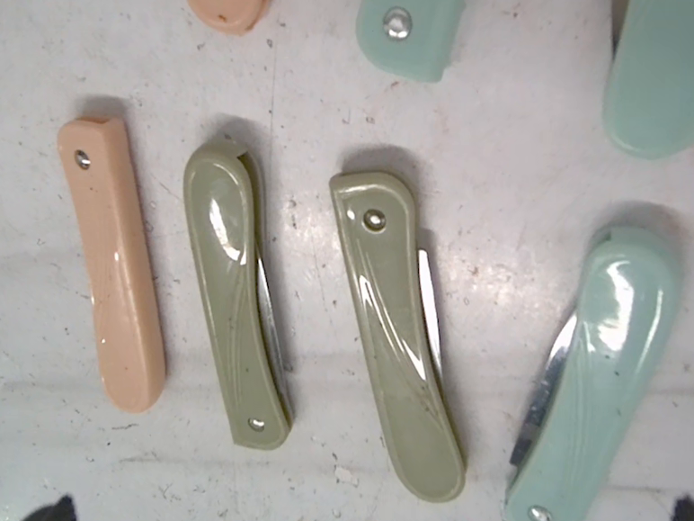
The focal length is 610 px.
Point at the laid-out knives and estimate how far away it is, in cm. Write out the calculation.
Pixel: (408, 328)
Endpoints: (367, 171), (437, 502)
Span in pixels = sqrt((437 - 367)^2 + (502 - 171)^2) = 338 px
True span ≈ 9.8 cm
Depth = focal length * true span / span in pixels = 610 * 9.8 / 338 = 17.7 cm
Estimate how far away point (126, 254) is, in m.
0.186
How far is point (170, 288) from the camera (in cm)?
19.8
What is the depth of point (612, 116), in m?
0.128
